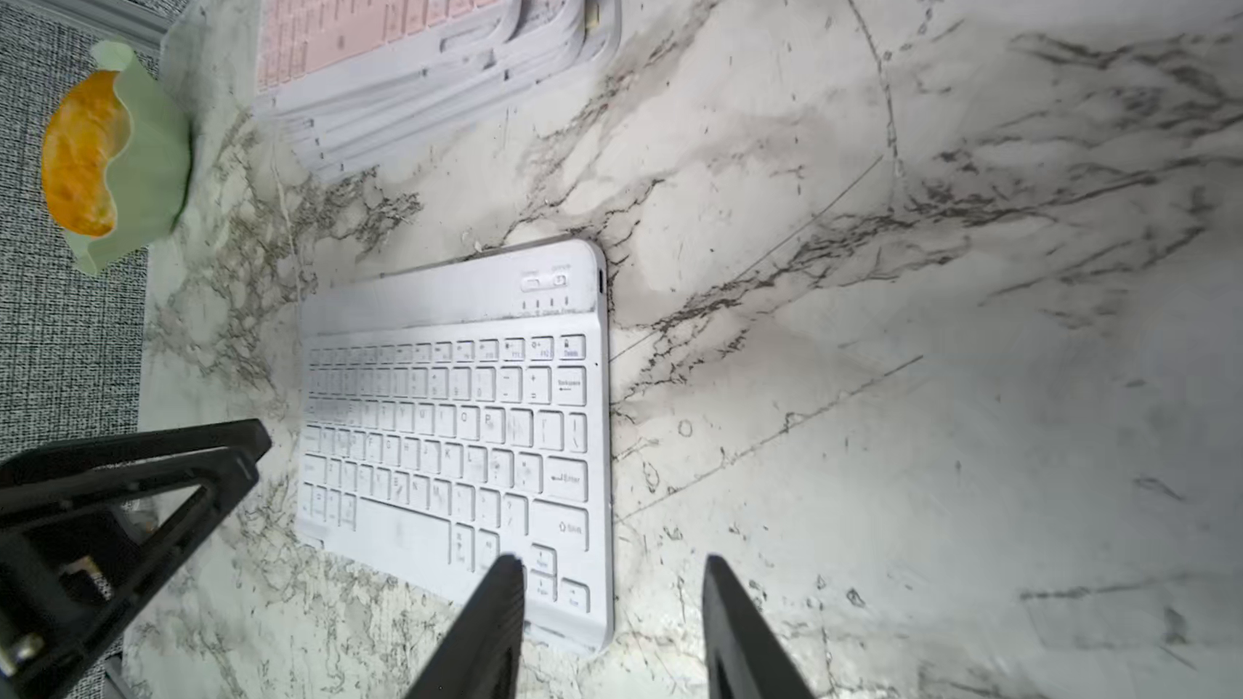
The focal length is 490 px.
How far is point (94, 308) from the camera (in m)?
0.608
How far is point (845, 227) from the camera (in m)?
0.147
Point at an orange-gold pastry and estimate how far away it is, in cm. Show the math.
Location: (88, 128)
Opposite edges: (72, 231), (96, 72)
Span in pixels = √((96 - 72)² + (231 - 72)²) = 161 px
Actual span ≈ 14.4 cm
Distance = focal length · actual span / span in pixels = 490 · 14.4 / 161 = 43.8 cm
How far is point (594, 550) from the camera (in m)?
0.189
